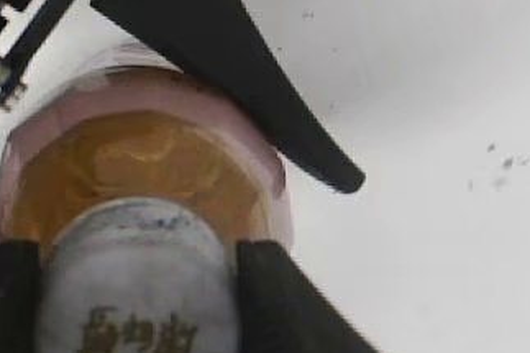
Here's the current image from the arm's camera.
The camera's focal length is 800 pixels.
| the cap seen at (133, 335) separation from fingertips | 1.6 centimetres |
